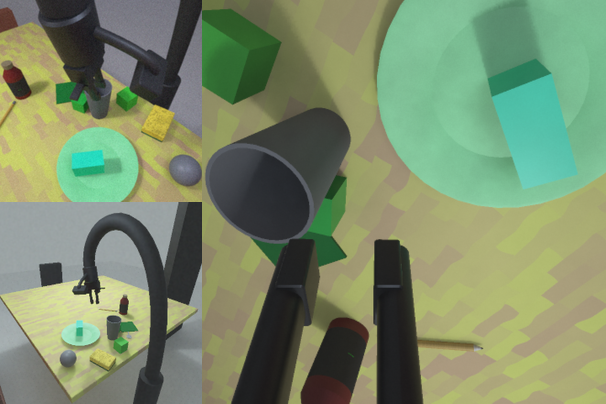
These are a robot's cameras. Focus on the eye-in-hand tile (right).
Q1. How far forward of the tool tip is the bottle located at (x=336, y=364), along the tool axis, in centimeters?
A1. For the fingertips to be even with the bottle located at (x=336, y=364), the arm must advance 11.4 centimeters.

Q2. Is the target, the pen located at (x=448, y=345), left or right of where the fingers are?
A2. With respect to the fingers, the pen located at (x=448, y=345) is located on the right.

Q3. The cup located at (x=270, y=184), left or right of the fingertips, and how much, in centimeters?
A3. Laterally, the cup located at (x=270, y=184) lies away from the gripper tips by 8.0 centimeters to the left.

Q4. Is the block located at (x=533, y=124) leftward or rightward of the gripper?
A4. To center on the block located at (x=533, y=124), the arm must translate right.

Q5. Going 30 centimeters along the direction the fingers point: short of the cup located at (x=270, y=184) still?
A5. Nope.

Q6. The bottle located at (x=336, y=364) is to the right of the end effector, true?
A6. Nope.

